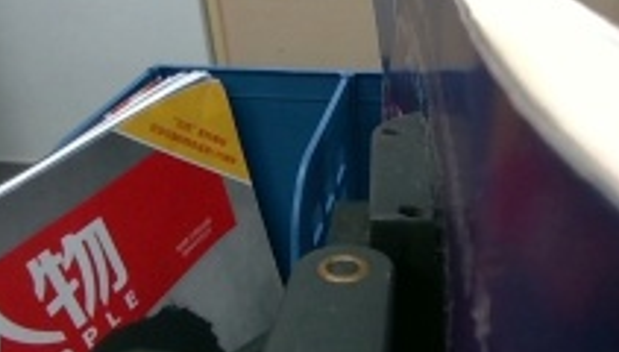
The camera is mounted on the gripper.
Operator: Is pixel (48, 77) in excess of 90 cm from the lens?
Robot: yes
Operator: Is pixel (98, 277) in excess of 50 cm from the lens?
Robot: no
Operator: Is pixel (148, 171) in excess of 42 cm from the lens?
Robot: no
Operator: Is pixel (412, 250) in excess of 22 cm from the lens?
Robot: no
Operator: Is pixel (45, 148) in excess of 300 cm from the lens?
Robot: no
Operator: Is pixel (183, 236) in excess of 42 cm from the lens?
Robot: no
